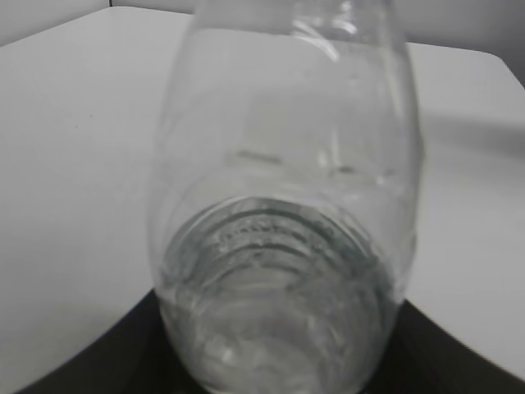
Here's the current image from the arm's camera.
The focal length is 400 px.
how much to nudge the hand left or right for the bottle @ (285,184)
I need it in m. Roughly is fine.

right by 0.01 metres

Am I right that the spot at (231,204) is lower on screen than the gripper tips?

no

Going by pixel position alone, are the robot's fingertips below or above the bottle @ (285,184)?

below

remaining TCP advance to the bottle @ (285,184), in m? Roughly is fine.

roughly 0.15 metres

